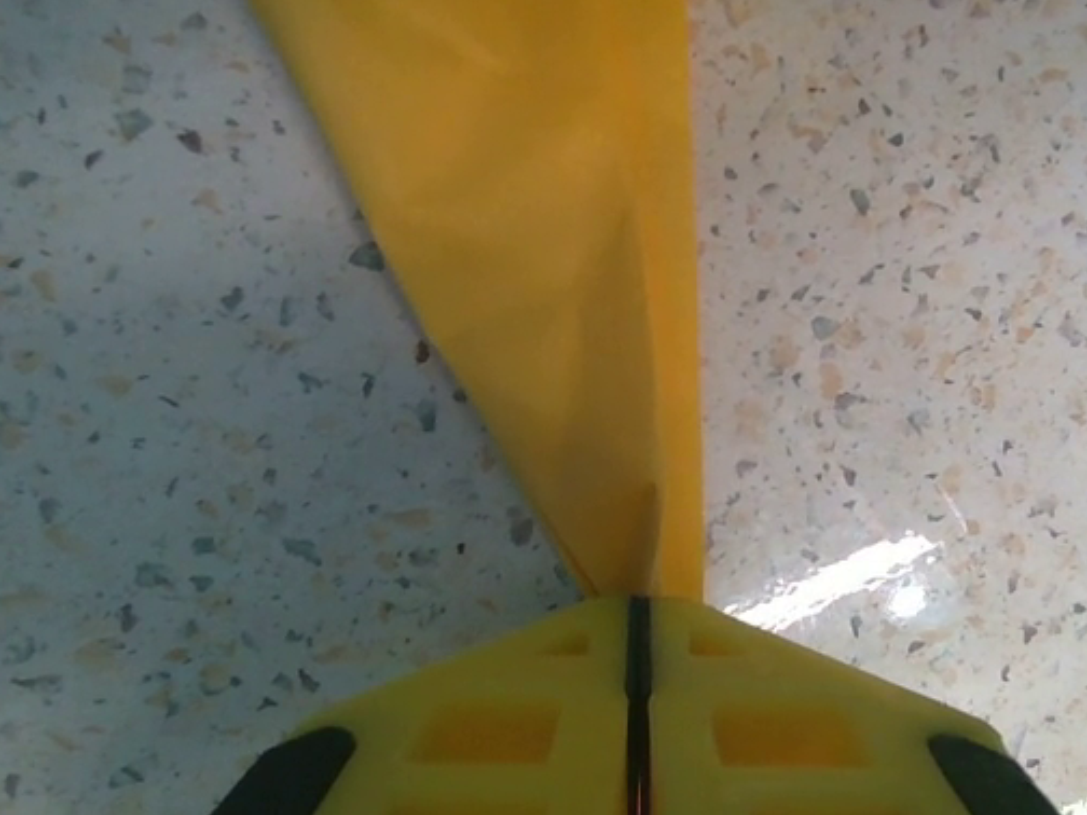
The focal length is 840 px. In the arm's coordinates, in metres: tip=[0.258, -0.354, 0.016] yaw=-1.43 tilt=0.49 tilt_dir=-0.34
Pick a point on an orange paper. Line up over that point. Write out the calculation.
Orange paper: pixel (520, 186)
Where the gripper would land: (628, 625)
Offset right in the picture ~ -0.013 m
Offset up in the picture ~ 0.050 m
Picture right, in the arm's axes = (cos(yaw), sin(yaw)) = (cos(-1.43), sin(-1.43)) = (0.140, -0.990)
Picture up, in the arm's axes = (-sin(yaw), cos(yaw)) = (0.990, 0.140)
Move = offset right * picture right + offset up * picture up = -0.013 * (0.140, -0.990) + 0.050 * (0.990, 0.140) = (0.048, 0.020) m
Target = tip + move = (0.258, -0.354) + (0.048, 0.020) = (0.306, -0.334) m
Length of the move = sqrt(0.048**2 + 0.020**2) = 0.052 m
Already lined up (within 0.02 m)? 0.052 >= 0.02, so no
